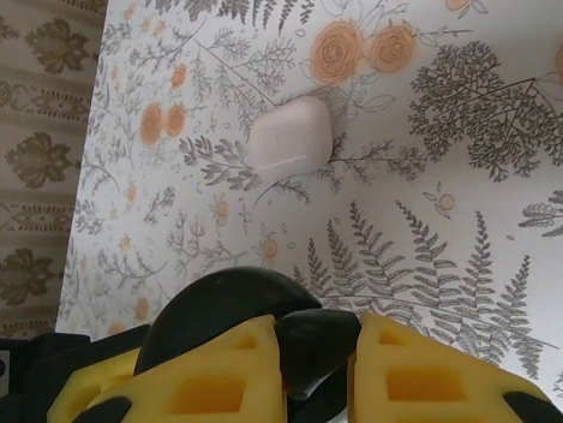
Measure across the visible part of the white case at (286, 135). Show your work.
Real size ≈ 4.5 cm
Endpoints: (274, 108), (304, 175)
Apparent size = √((304 - 274)² + (175 - 108)²) = 73 px
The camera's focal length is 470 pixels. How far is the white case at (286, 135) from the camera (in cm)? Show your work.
Distance = focal length · real size / apparent size = 470 · 4.5 / 73 = 29.0 cm
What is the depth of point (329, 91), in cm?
28.6
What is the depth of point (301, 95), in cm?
30.2
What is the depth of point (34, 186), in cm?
56.5
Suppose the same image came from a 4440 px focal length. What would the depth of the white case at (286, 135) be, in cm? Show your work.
Distance = focal length · real size / apparent size = 4440 · 4.5 / 73 = 273.7 cm
